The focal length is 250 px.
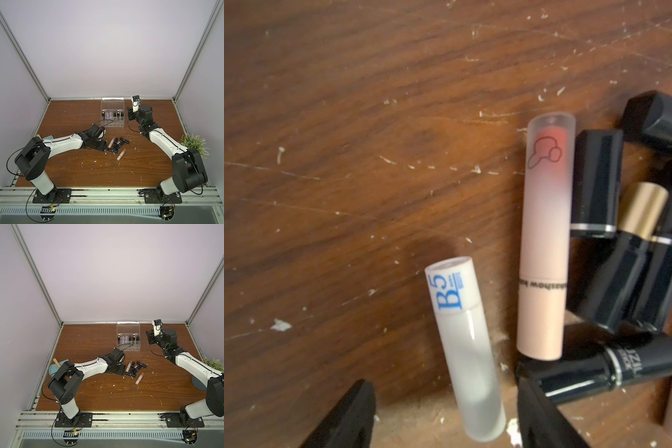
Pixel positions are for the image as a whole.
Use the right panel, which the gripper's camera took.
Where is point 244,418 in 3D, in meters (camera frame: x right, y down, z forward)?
(-0.080, 0.071, 0.091)

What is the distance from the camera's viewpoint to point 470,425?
9.5cm

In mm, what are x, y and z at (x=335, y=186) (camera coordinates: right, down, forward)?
(-45, -13, 100)

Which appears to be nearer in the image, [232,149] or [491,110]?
[232,149]

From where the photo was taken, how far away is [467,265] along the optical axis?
94mm

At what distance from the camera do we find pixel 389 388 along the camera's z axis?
0.336 feet

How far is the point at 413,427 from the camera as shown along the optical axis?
4.12 inches

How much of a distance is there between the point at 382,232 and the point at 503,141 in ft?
0.21

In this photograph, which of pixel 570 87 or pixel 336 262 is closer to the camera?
pixel 336 262

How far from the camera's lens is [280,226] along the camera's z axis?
96 mm

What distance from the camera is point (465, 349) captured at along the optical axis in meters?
0.09

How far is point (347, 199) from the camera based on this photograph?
0.332 feet

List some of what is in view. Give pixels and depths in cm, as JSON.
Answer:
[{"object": "white tube", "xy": [466, 361], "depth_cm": 9.3}]

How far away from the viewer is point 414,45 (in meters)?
0.11

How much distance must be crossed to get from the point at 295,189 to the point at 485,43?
0.321 ft

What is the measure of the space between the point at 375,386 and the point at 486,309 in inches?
2.22

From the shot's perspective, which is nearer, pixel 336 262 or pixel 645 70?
pixel 336 262

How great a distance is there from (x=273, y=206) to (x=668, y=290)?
16.9 centimetres
